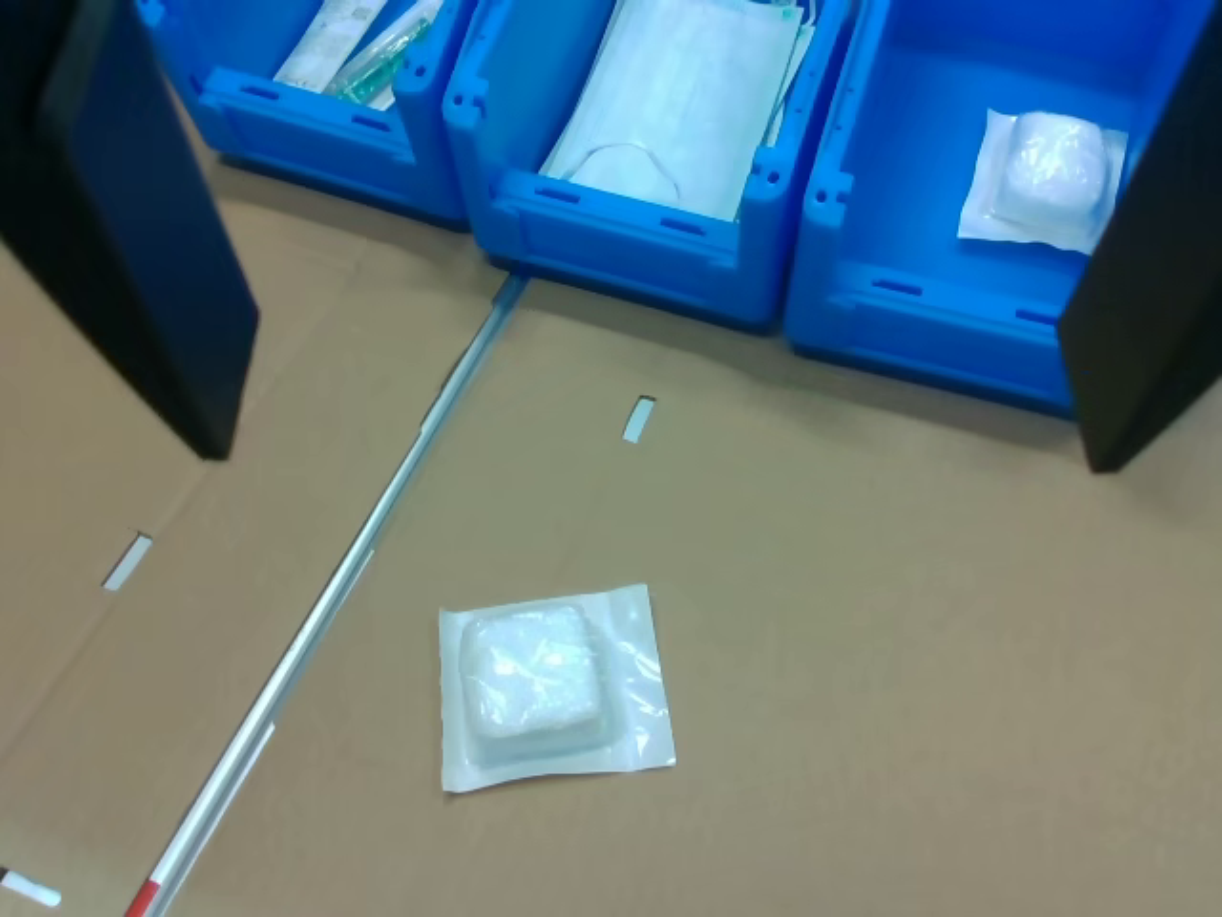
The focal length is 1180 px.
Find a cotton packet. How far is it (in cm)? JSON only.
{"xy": [554, 688], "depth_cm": 42.6}
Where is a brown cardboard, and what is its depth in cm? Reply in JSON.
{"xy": [940, 639], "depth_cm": 47.1}
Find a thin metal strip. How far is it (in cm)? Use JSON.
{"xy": [210, 807], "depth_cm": 42.8}
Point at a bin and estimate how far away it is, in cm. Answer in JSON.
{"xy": [222, 48], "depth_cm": 58.9}
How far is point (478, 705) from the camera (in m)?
0.427
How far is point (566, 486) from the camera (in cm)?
51.1
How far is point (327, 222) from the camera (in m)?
0.602
